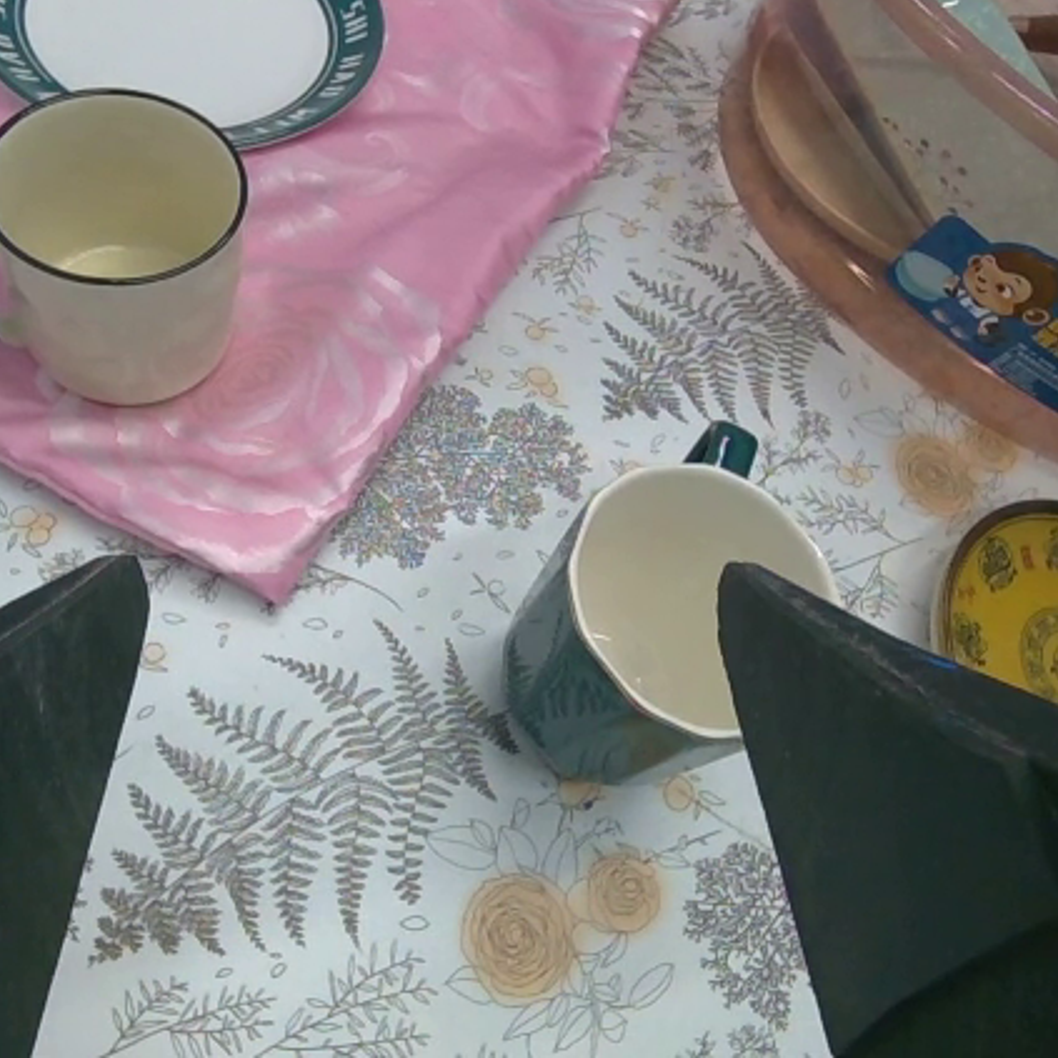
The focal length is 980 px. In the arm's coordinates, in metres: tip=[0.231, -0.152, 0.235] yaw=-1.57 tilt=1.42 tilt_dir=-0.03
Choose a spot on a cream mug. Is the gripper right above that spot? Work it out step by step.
Cream mug: pixel (111, 193)
Spot straight below the gripper: (287, 838)
Error right in the image ≈ -0.094 m
Error up in the image ≈ 0.222 m
Image right, in the arm's axes = (cos(yaw), sin(yaw)) = (cos(-1.57), sin(-1.57)) = (0.001, -1.000)
Image up, in the arm's axes = (-sin(yaw), cos(yaw)) = (1.000, 0.001)
Move = error right × image right + error up × image up = -0.094 × (0.001, -1.000) + 0.222 × (1.000, 0.001) = (0.222, 0.094) m
Goal = tip + move = (0.231, -0.152) + (0.222, 0.094) = (0.453, -0.058) m
Distance to move = √(0.222² + 0.094²) = 0.241 m
Lined up (within 0.02 m)? 0.241 ≥ 0.02, so no
